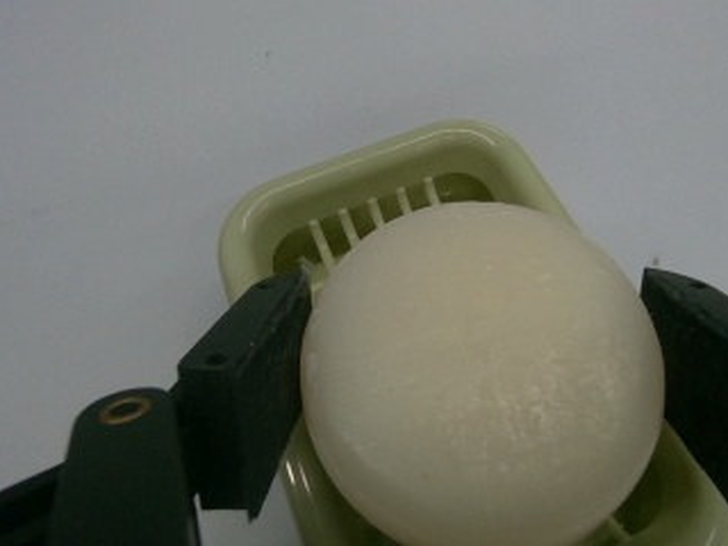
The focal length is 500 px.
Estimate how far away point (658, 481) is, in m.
0.096
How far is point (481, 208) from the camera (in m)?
0.093
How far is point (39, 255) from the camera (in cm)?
15.7
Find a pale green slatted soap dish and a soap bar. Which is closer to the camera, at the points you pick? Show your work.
Pale green slatted soap dish: pixel (308, 214), depth ≈ 13.5 cm
Soap bar: pixel (485, 369), depth ≈ 7.4 cm
Depths: 7.4 < 13.5
Answer: soap bar
